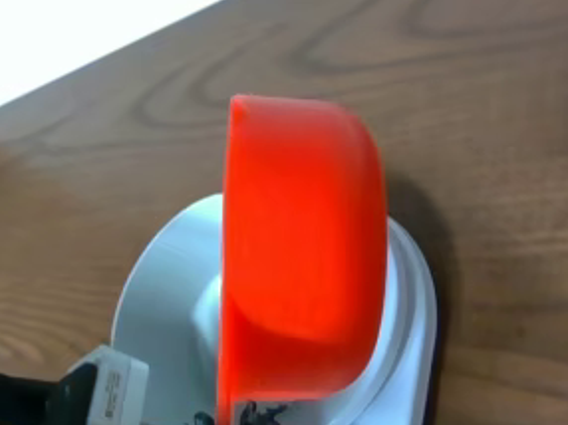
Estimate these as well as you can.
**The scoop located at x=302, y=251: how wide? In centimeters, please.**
2.5 centimeters

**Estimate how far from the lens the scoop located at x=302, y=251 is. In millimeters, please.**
91 millimeters

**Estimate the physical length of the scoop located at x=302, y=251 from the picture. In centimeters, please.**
4.7 centimeters

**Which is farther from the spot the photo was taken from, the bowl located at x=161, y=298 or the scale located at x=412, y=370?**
The bowl

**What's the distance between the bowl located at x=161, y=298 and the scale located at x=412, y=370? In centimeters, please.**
13.8 centimeters

